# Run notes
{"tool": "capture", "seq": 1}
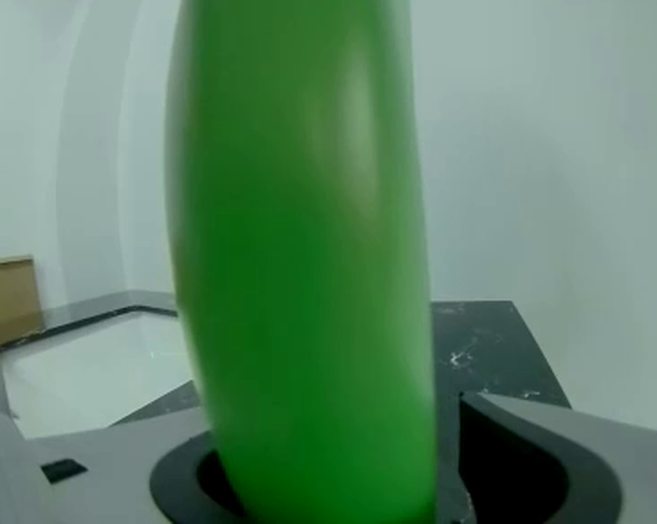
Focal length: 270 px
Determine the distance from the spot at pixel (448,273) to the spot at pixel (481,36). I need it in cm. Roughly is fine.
~37 cm.
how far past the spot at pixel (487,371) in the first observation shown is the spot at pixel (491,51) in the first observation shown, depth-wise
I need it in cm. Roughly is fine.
~12 cm.
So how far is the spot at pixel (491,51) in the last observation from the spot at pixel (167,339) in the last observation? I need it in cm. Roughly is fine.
~67 cm.
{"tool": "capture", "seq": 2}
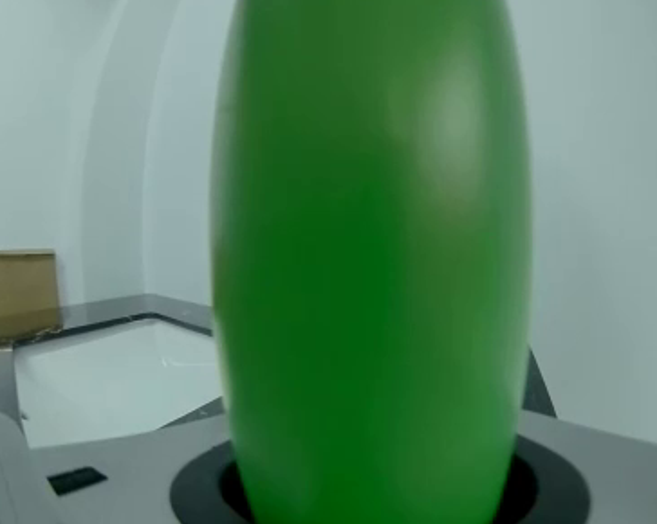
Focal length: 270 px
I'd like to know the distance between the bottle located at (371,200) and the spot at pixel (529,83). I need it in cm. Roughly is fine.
~44 cm.
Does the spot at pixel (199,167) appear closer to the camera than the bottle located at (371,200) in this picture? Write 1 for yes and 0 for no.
0
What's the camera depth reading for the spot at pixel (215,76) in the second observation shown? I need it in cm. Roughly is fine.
~62 cm.
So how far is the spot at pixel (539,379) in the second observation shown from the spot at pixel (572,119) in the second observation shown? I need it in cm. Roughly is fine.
~34 cm.
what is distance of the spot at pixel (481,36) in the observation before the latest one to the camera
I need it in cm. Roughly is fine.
~30 cm.
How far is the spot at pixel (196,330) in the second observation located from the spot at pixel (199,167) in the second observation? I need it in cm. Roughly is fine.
~39 cm.
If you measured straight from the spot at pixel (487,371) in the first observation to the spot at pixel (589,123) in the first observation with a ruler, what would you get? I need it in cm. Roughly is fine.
~37 cm.
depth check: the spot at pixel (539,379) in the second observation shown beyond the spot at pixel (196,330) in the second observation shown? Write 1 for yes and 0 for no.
0
